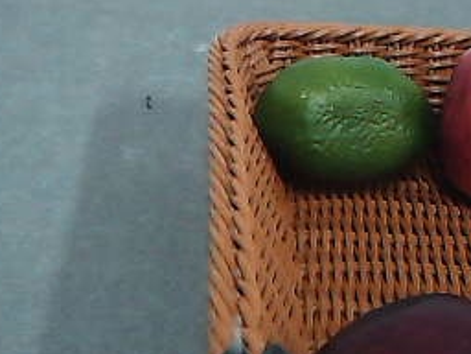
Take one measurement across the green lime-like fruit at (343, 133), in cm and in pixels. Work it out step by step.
Actual span ≈ 5.8 cm
Edges: (343, 56), (343, 187)
Span in the image = 187 - 56 = 131 px
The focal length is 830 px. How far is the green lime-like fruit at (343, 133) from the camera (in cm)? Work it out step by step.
Depth = focal length · actual span / span in the image = 830 · 5.8 / 131 = 36.7 cm
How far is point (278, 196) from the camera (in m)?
0.36
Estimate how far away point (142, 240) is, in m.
0.36
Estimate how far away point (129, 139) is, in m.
0.44
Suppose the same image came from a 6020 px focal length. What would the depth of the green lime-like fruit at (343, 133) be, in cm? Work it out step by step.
Depth = focal length · actual span / span in the image = 6020 · 5.8 / 131 = 266.5 cm
